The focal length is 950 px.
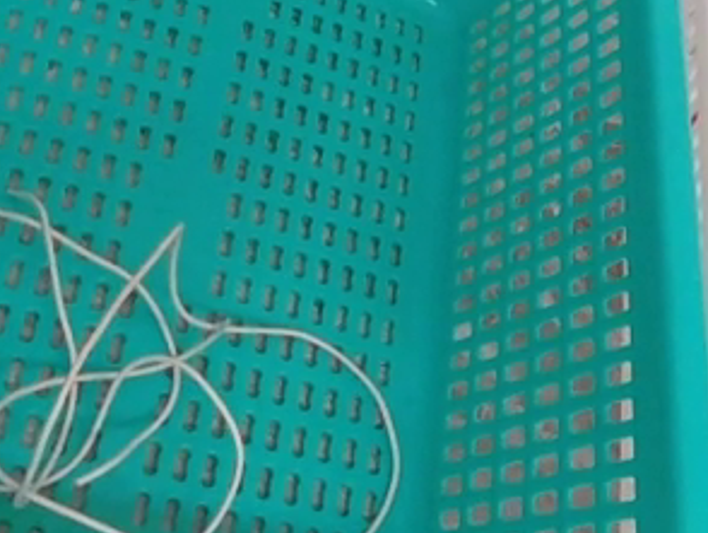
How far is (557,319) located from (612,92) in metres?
0.077

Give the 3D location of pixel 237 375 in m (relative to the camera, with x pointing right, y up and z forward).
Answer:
(-0.037, -0.034, 0.307)

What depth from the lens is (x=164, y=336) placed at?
11.84 inches

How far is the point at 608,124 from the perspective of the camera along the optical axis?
0.992 ft

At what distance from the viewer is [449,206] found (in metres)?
0.362

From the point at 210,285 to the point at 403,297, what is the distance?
71mm

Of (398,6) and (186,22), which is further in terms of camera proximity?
(398,6)

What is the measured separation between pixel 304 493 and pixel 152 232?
9.7cm

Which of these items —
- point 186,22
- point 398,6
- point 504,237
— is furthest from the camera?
point 398,6

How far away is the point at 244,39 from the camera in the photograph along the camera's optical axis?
35.9 cm

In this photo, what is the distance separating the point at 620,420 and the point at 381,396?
0.282 ft

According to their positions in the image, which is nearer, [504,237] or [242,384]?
[242,384]

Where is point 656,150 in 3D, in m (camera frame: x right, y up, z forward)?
(0.089, 0.034, 0.278)

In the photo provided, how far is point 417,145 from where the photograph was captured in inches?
14.62

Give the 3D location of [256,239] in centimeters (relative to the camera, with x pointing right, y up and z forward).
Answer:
(-3.4, 1.0, 32.8)

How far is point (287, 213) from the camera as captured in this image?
1.108ft

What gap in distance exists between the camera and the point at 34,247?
296mm

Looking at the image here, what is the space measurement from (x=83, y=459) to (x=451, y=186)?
168 mm

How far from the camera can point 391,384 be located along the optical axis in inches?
12.93

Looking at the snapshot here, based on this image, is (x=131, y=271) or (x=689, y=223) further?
(x=131, y=271)

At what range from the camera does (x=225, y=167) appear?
0.334 m

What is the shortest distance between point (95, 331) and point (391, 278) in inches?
4.28

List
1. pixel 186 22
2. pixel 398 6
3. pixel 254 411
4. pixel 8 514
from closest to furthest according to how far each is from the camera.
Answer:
pixel 8 514
pixel 254 411
pixel 186 22
pixel 398 6
